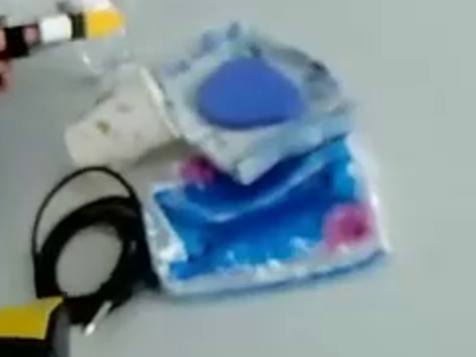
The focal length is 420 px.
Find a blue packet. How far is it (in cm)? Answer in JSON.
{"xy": [304, 225], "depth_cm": 24.5}
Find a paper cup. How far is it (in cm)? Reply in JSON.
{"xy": [127, 125], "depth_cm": 29.7}
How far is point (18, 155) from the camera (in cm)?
39.0
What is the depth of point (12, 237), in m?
0.30
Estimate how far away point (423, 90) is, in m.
0.32
